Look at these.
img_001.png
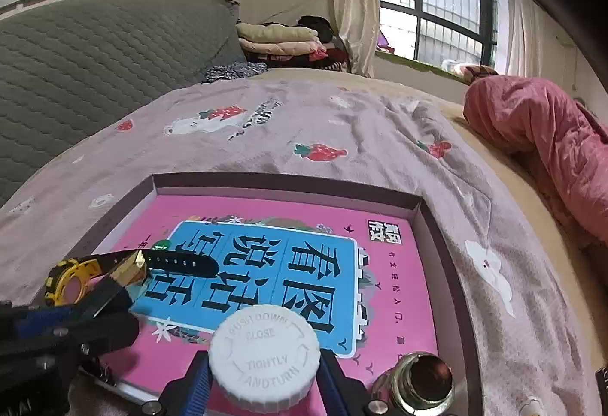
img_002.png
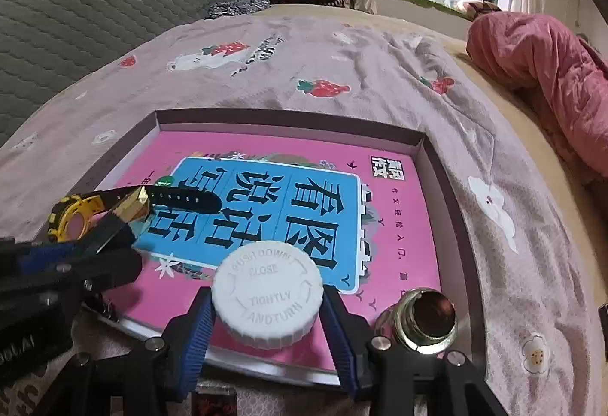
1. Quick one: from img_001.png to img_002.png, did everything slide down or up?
Up
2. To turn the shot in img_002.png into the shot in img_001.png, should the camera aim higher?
Yes
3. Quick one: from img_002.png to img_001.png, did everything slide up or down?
Down
